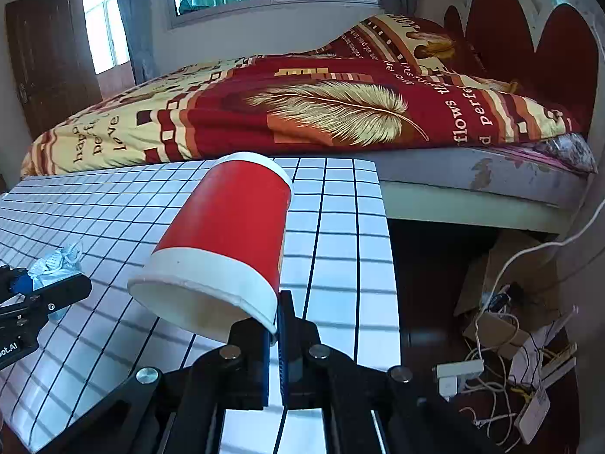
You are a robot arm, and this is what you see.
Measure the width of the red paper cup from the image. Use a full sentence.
To grasp the red paper cup, the gripper must open about 54 mm.
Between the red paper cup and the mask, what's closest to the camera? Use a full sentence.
Checking the red paper cup against the mask, the one with less depth is the red paper cup.
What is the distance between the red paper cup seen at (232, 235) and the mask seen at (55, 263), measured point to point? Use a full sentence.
distance from the red paper cup to the mask is roughly 148 mm
